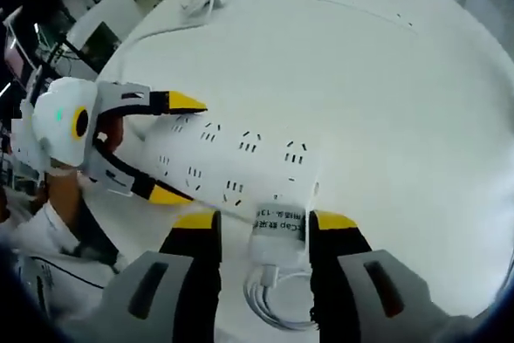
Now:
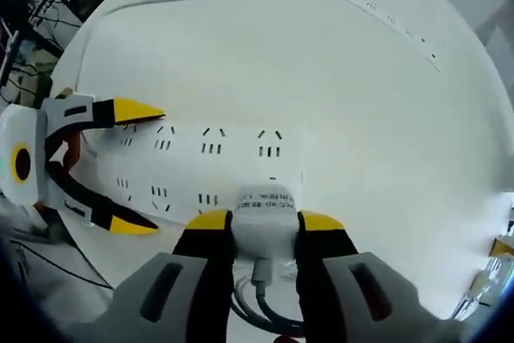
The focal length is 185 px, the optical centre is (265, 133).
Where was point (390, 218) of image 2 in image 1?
[412, 147]
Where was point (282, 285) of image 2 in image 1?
hidden
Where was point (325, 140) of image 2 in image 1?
[337, 93]
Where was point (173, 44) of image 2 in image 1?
[205, 54]
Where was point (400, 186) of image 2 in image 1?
[411, 119]
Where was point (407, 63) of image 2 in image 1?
[387, 33]
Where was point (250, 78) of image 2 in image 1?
[272, 64]
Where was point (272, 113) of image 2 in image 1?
[293, 82]
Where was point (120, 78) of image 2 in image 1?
[163, 85]
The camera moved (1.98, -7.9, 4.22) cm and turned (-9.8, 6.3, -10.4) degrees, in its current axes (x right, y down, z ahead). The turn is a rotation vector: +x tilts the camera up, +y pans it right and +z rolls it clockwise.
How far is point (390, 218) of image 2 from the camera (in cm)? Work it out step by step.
Same point in image 1: (412, 147)
Lens distortion: too large to triangulate
Depth by eye ~ 15.6 cm
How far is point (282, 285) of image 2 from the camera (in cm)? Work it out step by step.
Same point in image 1: hidden, so can't triangulate
Depth by eye ~ 14.1 cm
